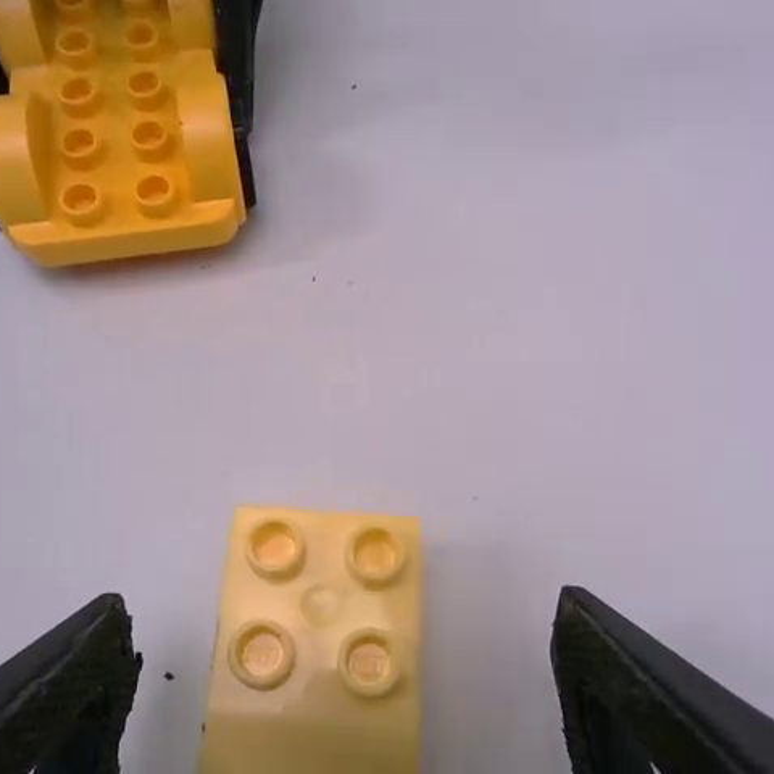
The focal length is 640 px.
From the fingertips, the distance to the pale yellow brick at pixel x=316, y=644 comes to 0.6 cm.
